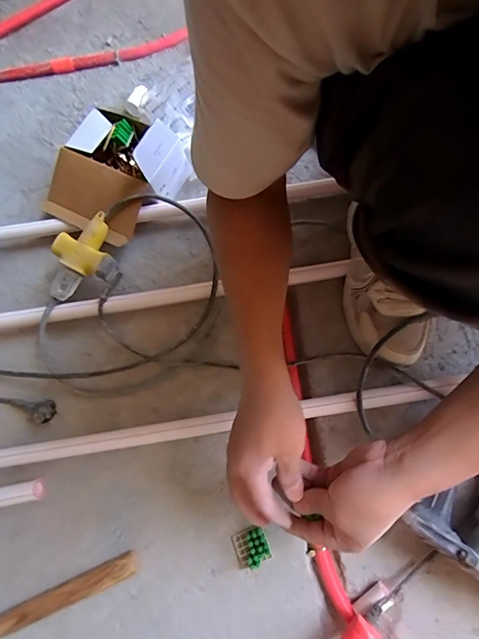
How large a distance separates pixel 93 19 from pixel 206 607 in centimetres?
114.8

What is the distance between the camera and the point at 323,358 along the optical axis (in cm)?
55.8

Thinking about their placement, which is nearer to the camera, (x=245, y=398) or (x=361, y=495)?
(x=361, y=495)

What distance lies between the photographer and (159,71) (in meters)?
0.793

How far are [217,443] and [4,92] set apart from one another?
859 mm

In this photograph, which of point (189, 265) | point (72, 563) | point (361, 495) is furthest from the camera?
point (189, 265)

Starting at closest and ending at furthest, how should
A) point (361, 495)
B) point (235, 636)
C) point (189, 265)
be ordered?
point (361, 495) → point (235, 636) → point (189, 265)

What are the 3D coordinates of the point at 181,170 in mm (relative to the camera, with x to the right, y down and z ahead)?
(-101, -257, 661)

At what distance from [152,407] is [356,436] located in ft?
0.978

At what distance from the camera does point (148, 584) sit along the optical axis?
49.4 centimetres

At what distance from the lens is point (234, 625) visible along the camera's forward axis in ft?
1.541

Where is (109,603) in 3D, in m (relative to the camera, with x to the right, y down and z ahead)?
(-0.168, 0.366, 0.492)

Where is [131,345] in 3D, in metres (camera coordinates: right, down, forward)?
(-0.168, 0.040, 0.595)

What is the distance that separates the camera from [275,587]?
0.482 meters

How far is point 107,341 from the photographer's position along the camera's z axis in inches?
24.12

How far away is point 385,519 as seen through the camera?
0.347m

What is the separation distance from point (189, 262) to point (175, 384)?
0.204 metres

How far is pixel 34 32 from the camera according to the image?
85.5 cm

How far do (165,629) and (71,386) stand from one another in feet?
1.135

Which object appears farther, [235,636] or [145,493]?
[145,493]

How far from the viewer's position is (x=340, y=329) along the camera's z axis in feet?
1.912

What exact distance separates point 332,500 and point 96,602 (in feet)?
1.181
